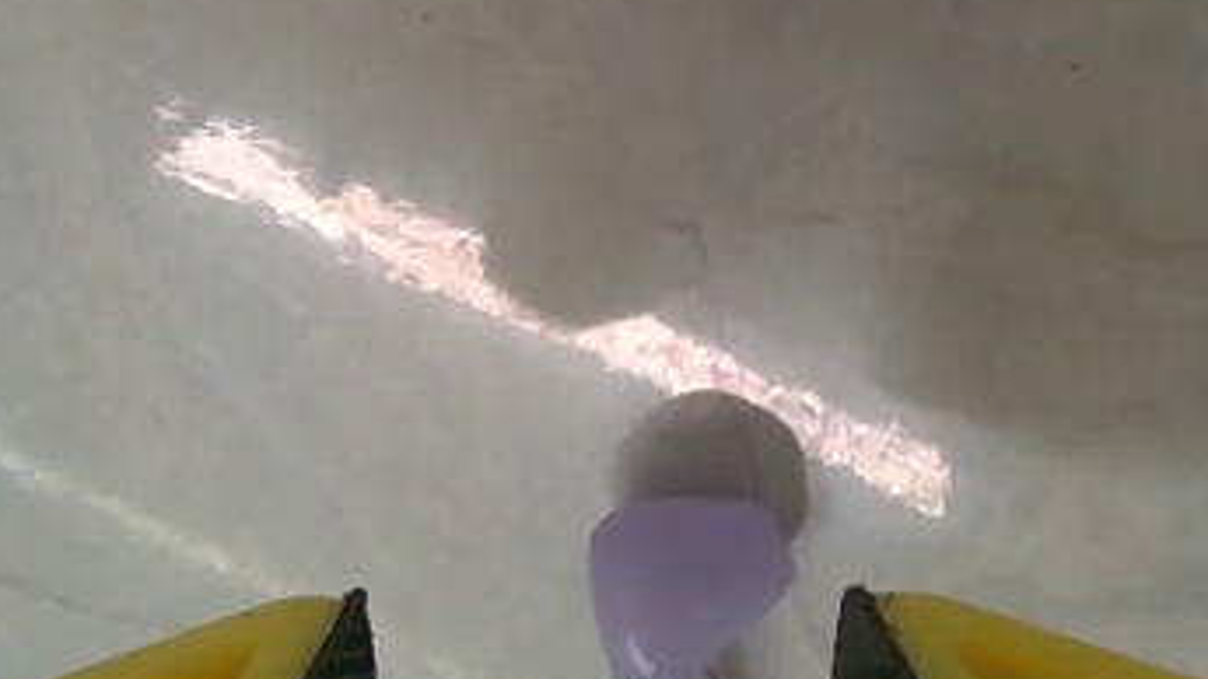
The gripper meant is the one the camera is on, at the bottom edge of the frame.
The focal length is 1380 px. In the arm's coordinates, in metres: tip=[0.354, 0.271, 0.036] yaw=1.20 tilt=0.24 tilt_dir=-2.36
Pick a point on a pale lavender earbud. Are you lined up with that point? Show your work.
Pale lavender earbud: at (684, 572)
Spot straight below the gripper: (655, 483)
Gap right in the image ≈ 0.003 m
Gap up in the image ≈ -0.004 m
Image right, in the arm's axes = (cos(yaw), sin(yaw)) = (cos(1.20), sin(1.20)) = (0.362, 0.932)
Image up, in the arm's axes = (-sin(yaw), cos(yaw)) = (-0.932, 0.362)
Move = gap right · image right + gap up · image up = 0.003 · (0.362, 0.932) + (-0.004) · (-0.932, 0.362) = (0.005, 0.001) m
New position = tip + move = (0.354, 0.271) + (0.005, 0.001) = (0.359, 0.272) m
Distance to move = √(0.005² + 0.001²) = 0.005 m
Lined up (within 0.02 m)? 0.005 < 0.02, so yes
